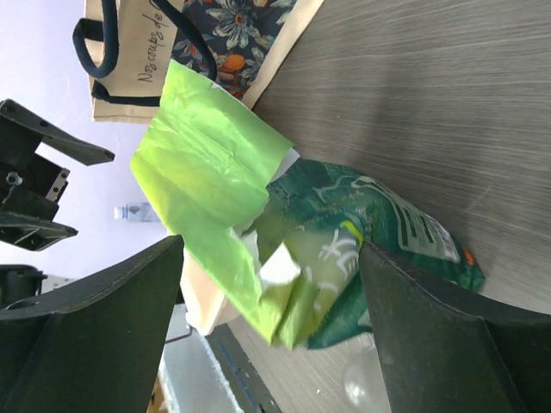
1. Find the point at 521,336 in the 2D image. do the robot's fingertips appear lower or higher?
higher
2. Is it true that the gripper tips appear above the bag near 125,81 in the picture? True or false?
false
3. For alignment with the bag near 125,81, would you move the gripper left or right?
left
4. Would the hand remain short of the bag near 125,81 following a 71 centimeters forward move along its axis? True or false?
false
